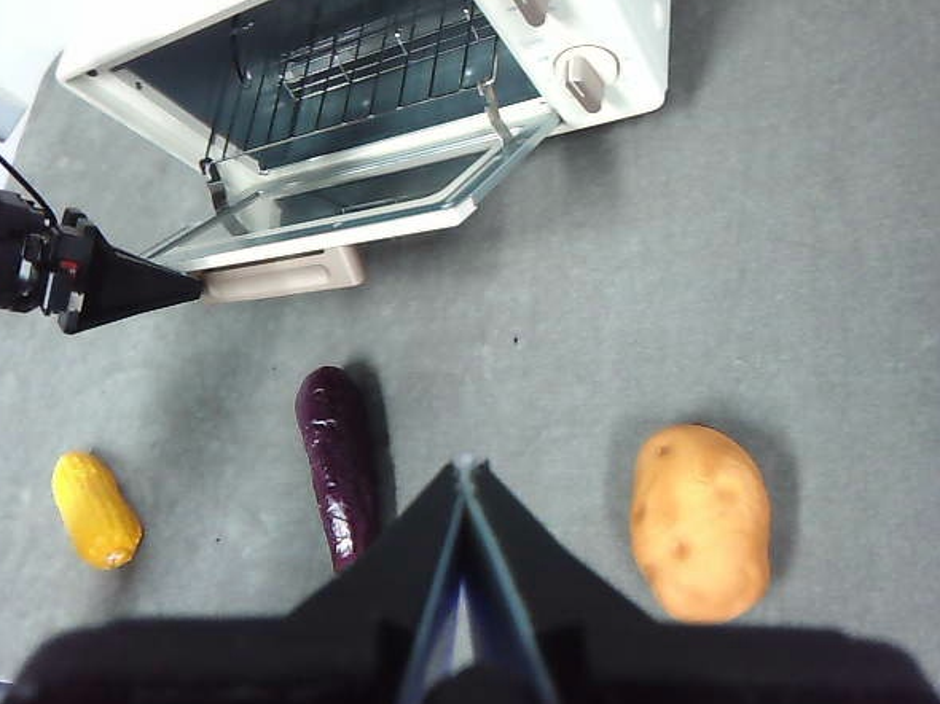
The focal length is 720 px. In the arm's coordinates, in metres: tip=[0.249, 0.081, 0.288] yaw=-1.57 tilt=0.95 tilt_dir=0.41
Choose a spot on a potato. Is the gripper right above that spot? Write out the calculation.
Potato: pixel (701, 502)
Spot straight below the gripper: (726, 615)
Error right in the image ≈ -0.001 m
Error up in the image ≈ 0.047 m
Image right, in the arm's axes = (cos(yaw), sin(yaw)) = (cos(-1.57), sin(-1.57)) = (0.001, -1.000)
Image up, in the arm's axes = (-sin(yaw), cos(yaw)) = (1.000, 0.001)
Move = error right × image right + error up × image up = -0.001 × (0.001, -1.000) + 0.047 × (1.000, 0.001) = (0.047, 0.001) m
Goal = tip + move = (0.249, 0.081) + (0.047, 0.001) = (0.296, 0.082) m
Length of the move = √(0.047² + 0.001²) = 0.047 m
Lined up (within 0.02 m)? 0.047 ≥ 0.02, so no
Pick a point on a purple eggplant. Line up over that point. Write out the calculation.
Purple eggplant: pixel (329, 402)
Spot straight below the gripper: (726, 615)
Error right in the image ≈ -0.246 m
Error up in the image ≈ 0.149 m
Image right, in the arm's axes = (cos(yaw), sin(yaw)) = (cos(-1.57), sin(-1.57)) = (0.001, -1.000)
Image up, in the arm's axes = (-sin(yaw), cos(yaw)) = (1.000, 0.001)
Move = error right × image right + error up × image up = -0.246 × (0.001, -1.000) + 0.149 × (1.000, 0.001) = (0.149, 0.246) m
Goal = tip + move = (0.249, 0.081) + (0.149, 0.246) = (0.398, 0.327) m
Length of the move = √(0.149² + 0.246²) = 0.288 m
Already lined up (within 0.02 m)? 0.288 ≥ 0.02, so no
